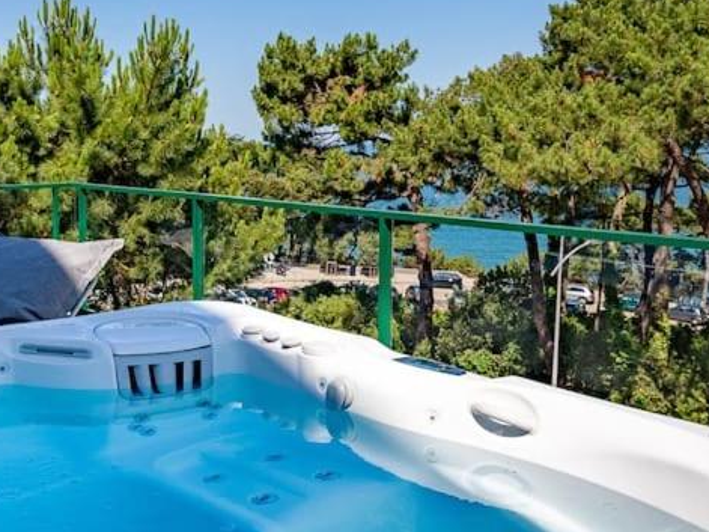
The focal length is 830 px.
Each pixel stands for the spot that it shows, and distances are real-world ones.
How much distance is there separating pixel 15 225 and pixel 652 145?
8.02 meters

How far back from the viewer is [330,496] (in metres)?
2.38

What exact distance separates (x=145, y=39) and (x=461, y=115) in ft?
18.1

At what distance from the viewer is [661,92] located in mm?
10716

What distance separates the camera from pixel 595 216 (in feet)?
39.4

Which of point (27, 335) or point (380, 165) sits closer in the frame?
point (27, 335)

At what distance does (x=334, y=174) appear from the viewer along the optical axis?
12571 mm

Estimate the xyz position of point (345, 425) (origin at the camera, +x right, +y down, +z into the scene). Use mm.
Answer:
(-38, 486, 2654)

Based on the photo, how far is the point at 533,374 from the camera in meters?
3.39

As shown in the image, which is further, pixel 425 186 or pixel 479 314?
pixel 425 186

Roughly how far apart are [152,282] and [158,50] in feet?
9.72

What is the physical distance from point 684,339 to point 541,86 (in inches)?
386

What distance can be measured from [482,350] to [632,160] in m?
7.47

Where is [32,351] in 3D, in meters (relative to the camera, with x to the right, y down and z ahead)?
(-1.13, 0.31, 2.83)

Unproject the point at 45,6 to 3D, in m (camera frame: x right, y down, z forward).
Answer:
(-3.14, -2.64, 7.92)

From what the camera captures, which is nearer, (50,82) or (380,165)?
(50,82)

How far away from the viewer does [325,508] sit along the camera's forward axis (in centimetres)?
232

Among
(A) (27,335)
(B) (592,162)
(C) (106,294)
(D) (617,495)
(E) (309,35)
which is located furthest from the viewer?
(E) (309,35)

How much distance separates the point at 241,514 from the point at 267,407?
2.07 ft

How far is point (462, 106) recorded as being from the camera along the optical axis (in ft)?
40.6

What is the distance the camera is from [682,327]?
11.2 feet

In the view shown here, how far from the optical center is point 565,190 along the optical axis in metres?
11.4

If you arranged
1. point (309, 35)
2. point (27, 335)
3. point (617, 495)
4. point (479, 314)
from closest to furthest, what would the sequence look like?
point (617, 495) → point (27, 335) → point (479, 314) → point (309, 35)
